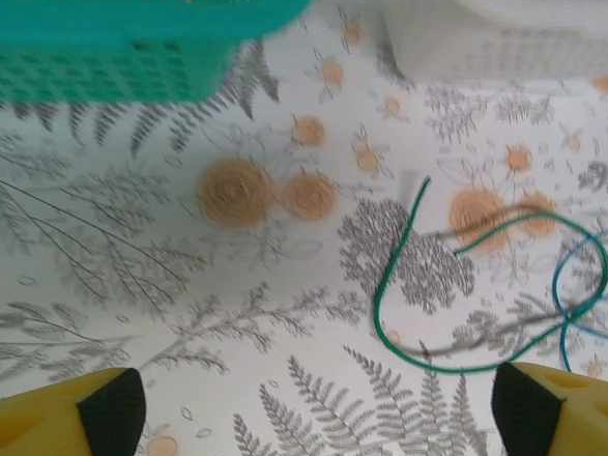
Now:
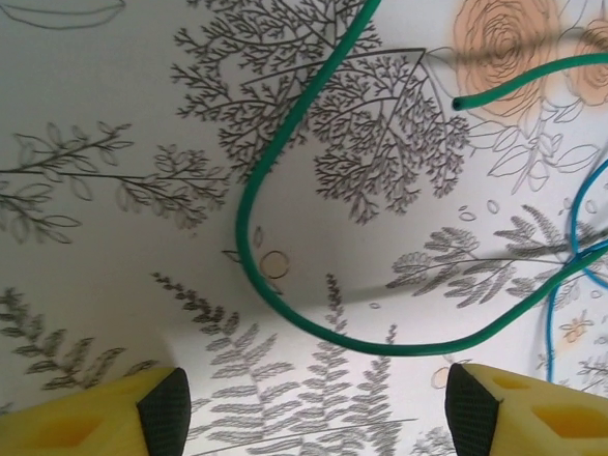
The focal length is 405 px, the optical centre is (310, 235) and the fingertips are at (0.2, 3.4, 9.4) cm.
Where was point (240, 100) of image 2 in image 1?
[366, 268]
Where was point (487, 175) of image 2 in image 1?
[490, 282]
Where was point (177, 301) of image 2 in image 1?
[354, 358]
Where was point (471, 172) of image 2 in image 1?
[481, 281]
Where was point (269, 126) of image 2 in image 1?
[379, 277]
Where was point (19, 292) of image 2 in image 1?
[294, 357]
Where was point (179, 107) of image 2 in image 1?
[344, 276]
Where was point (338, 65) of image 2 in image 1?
[402, 247]
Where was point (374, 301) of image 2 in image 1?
[447, 354]
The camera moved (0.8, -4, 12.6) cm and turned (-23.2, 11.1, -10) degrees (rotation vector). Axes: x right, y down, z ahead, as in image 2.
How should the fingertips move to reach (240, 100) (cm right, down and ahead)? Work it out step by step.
Match in image 1: (366, 268)
Lens distortion: small
Without the rotation = (366, 268) rotated by (23.2, -11.1, 10) degrees = (295, 103)
Parallax in x = 295 − 240 = 55 px
Pixels from centre = 295 − 310 = -15 px
Depth = (focal length × move right − pixels from centre × move ahead) ÷ parallax = (405 × 0.8 − (-15) × 12.6) ÷ 55 = (324 − (-189)) ÷ 55 = 513 ÷ 55 = 9.3 cm
Right of the camera = (x − centre x) × depth ÷ focal length = (240 − 310) × 9.3 ÷ 405 = -1.6 cm
Down from the camera = (y − centre y) × depth ÷ focal length = (100 − 235) × 9.3 ÷ 405 = -3.1 cm
Offset = (right, down, depth) − fingertips = (-1.6, -3.1, 9.3) − (0.2, 3.4, 9.4) = (-1.8, -6.5, -0.1) cm
Between the fingers? no
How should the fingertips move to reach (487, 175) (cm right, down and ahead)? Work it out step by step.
Match in image 1: (490, 282)
Lens distortion: small
Without the rotation = (490, 282) rotated by (23.2, -11.1, 10) degrees = (409, 140)
Parallax in x = 409 − 487 = -78 px
Pixels from centre = 409 − 310 = 99 px
Depth = (focal length × move right − pixels from centre × move ahead) ÷ parallax = (405 × 0.8 − 99 × 12.6) ÷ (-78) = (324 − 1247.4) ÷ (-78) = -923.4 ÷ (-78) = 11.8 cm
Right of the camera = (x − centre x) × depth ÷ focal length = (487 − 310) × 11.8 ÷ 405 = 5.2 cm
Down from the camera = (y − centre y) × depth ÷ focal length = (175 − 235) × 11.8 ÷ 405 = -1.7 cm
Offset = (right, down, depth) − fingertips = (5.2, -1.7, 11.8) − (0.2, 3.4, 9.4) = (5.0, -5.1, 2.4) cm
Between the fingers? no
